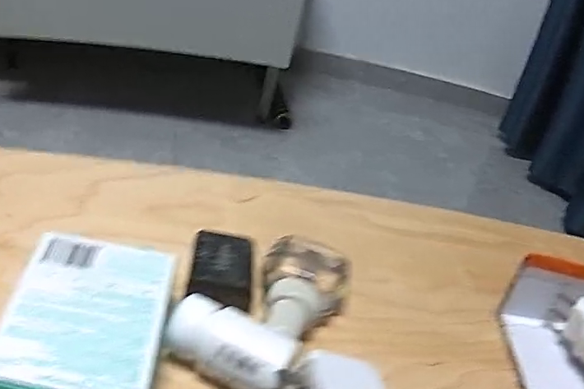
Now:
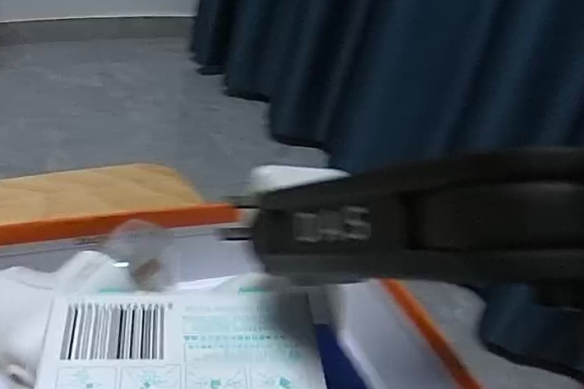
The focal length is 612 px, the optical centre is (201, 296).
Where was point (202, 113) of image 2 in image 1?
[513, 194]
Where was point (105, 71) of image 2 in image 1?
[428, 128]
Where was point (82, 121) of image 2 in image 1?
[411, 171]
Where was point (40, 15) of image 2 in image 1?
[376, 59]
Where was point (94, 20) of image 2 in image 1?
[422, 77]
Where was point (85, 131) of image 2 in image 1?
[414, 181]
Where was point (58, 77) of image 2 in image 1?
[387, 123]
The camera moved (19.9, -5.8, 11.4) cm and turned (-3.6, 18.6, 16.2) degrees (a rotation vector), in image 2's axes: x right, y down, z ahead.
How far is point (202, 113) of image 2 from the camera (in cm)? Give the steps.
Match in image 1: (513, 194)
Lens distortion: too large to triangulate
Depth by eye ~ 142.9 cm
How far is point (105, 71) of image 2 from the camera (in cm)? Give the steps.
Match in image 1: (428, 128)
Lens distortion: too large to triangulate
Depth by eye ~ 154.0 cm
